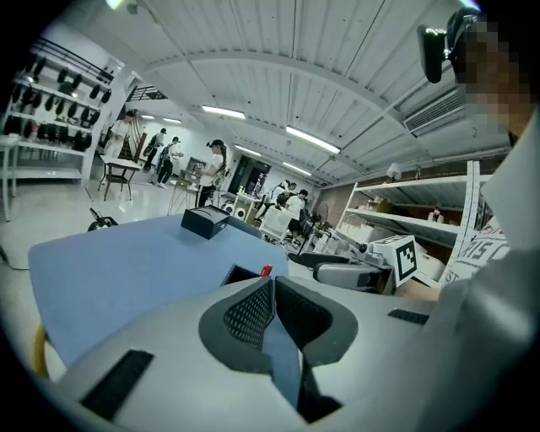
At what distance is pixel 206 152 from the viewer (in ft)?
13.577

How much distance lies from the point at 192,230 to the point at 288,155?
189.02 inches

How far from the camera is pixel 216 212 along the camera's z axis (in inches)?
25.64

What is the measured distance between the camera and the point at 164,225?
41.7 cm

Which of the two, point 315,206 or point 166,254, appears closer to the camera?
point 166,254

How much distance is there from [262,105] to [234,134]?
2.392 m

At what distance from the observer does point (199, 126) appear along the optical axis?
3.940 meters

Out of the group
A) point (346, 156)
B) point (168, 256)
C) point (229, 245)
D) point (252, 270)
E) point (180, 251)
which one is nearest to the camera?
point (168, 256)

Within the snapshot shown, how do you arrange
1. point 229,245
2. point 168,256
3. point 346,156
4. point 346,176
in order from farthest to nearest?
point 346,176 > point 346,156 > point 229,245 > point 168,256

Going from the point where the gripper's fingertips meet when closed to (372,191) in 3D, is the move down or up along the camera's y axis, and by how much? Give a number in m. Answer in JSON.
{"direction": "up", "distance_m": 0.428}

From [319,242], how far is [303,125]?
284.8 centimetres

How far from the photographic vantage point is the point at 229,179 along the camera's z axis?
4.648 meters

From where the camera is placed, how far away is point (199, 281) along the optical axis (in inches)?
11.09

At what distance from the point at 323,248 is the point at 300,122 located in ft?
9.430

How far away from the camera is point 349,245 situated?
162.2cm

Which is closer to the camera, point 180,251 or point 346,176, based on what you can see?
point 180,251

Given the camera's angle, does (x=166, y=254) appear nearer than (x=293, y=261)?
Yes

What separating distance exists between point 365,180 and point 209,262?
4.027m

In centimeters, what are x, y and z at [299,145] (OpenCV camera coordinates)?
(88.2, -208.5, 349.2)

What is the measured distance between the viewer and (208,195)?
188.2 cm

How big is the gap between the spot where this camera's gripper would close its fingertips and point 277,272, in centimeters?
39.8

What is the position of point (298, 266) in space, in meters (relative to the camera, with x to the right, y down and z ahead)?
(0.554, 1.028, 2.411)

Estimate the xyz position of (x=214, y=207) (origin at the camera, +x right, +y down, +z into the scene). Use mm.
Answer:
(-320, -45, 695)

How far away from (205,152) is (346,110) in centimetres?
450.9

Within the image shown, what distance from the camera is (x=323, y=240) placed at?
112.53 inches

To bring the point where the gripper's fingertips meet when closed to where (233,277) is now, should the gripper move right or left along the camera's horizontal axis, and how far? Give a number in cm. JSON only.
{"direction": "left", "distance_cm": 8.0}

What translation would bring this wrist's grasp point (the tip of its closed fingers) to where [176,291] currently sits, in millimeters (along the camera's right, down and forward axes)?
(-218, 118, 111)
